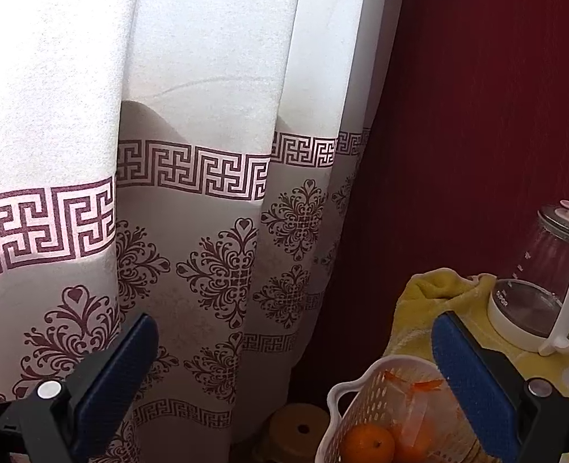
how far is it the surface at (517, 149) to the surface at (92, 431)
Answer in a sentence. The distance is about 38.8 inches.
how far is it the surface at (434, 381) to the surface at (332, 41)
Answer in a sentence. The distance is about 19.3 inches.
how far is it the surface at (557, 200) to the surface at (353, 385)
Answer in a sentence. The distance is about 33.3 inches.
Need depth of the surface at (92, 431) from the camera. Tell me briefly. Roughly 2.5 inches from the viewpoint.
Please tell me the depth of the surface at (434, 381) as seen from the camera. Answer in a sentence. I'd estimate 9.6 inches.
What's the camera depth reading for the surface at (217, 401)? Tell me briefly. Close to 19.1 inches.
How far into the scene is the surface at (517, 149), counting from the camera? Answer in a sentence. That's 29.6 inches.
Camera-wise, the surface at (353, 385) or the surface at (332, 41), which is closer? Answer in a sentence. It's the surface at (353, 385).
